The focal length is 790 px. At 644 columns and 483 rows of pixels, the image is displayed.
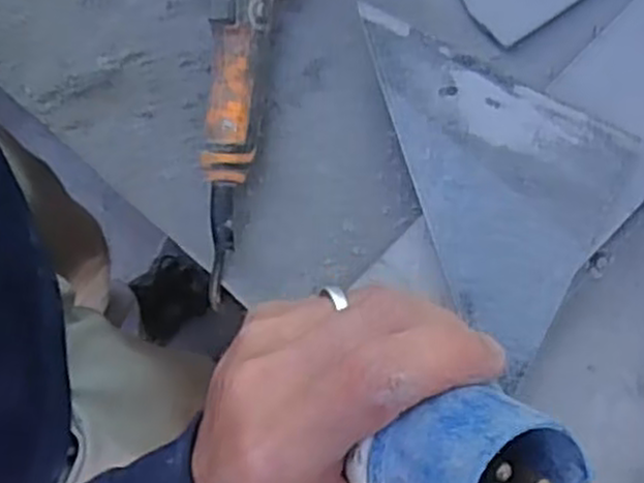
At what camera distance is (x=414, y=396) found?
0.675 feet

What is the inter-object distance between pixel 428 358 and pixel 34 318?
343 millimetres

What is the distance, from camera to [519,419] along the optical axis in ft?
0.632

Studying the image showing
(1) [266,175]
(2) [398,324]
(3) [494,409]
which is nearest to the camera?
(3) [494,409]

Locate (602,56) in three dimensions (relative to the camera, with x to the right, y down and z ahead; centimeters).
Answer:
(18.3, -12.0, 49.6)

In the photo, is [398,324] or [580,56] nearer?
[398,324]

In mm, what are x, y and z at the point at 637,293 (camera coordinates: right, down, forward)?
(206, 34, 495)

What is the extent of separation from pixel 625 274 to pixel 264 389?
0.344m

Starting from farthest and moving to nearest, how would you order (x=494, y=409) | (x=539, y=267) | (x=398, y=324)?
(x=539, y=267) > (x=398, y=324) > (x=494, y=409)

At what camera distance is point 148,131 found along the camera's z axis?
535 mm

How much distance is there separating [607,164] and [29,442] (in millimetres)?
374

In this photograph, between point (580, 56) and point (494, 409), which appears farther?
point (580, 56)

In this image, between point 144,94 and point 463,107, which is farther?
point 144,94

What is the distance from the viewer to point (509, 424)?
0.191m

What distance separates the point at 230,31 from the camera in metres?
0.484

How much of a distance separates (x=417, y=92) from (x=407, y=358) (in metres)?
0.301

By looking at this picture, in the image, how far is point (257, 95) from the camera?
0.503 m

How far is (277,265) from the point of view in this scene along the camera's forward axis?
0.519 meters

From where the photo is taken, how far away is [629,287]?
49.7cm

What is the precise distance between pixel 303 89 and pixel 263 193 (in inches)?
2.97

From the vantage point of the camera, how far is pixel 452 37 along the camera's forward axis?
1.695 ft

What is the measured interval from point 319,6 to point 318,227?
0.492ft

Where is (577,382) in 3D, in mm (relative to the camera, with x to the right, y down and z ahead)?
(167, 92, 499)
